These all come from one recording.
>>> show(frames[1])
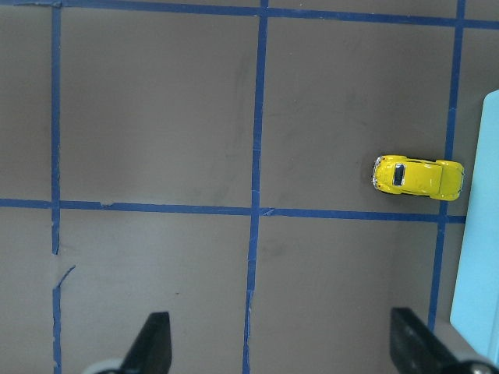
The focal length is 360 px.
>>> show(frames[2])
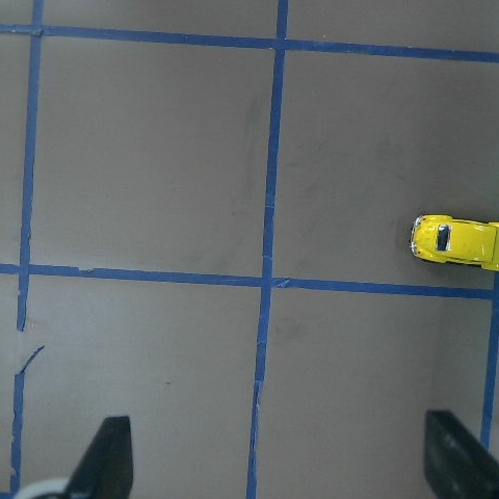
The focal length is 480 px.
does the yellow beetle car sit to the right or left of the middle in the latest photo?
Right

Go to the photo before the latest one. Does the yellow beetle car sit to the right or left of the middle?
Right

